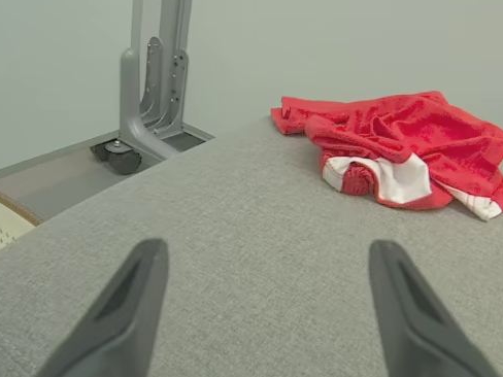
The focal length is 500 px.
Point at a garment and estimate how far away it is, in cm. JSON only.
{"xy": [412, 152], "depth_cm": 40.8}
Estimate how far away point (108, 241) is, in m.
0.32
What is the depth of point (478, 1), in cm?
74.7
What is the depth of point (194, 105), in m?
1.07
